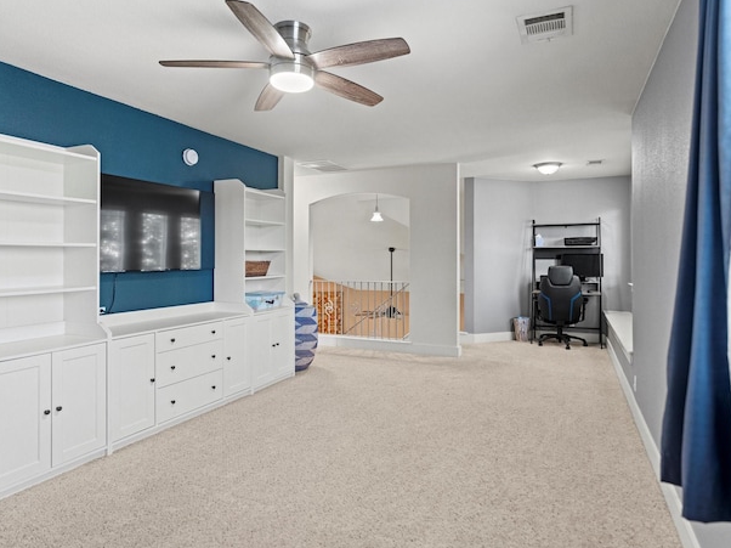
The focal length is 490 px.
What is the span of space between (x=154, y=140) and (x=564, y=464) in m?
3.93

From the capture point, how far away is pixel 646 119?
3.26 metres

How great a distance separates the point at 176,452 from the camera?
3256 millimetres

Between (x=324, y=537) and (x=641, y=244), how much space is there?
9.30 ft

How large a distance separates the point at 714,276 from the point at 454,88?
2.54 meters

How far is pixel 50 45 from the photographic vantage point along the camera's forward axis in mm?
2822

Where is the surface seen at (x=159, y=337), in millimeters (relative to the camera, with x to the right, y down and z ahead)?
(-1510, 463, 3640)

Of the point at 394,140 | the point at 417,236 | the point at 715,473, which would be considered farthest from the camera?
the point at 417,236

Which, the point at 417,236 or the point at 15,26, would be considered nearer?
the point at 15,26

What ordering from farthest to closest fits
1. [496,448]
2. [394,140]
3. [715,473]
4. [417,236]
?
1. [417,236]
2. [394,140]
3. [496,448]
4. [715,473]

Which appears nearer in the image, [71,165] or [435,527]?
[435,527]

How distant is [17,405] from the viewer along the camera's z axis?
2.71m

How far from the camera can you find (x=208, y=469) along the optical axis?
2.99m

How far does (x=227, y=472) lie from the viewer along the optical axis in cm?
295

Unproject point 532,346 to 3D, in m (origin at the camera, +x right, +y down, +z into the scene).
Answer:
(2.35, 1.02, 6.88)

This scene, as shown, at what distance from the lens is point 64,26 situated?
260 cm

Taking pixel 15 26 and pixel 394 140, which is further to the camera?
pixel 394 140

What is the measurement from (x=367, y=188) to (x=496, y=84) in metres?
3.50

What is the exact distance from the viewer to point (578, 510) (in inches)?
96.9

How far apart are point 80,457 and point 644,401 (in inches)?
145

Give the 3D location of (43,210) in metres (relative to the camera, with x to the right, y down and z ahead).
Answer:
(-2.13, -0.42, 3.28)

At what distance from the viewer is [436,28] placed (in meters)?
2.59

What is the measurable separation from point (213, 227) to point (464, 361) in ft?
10.9
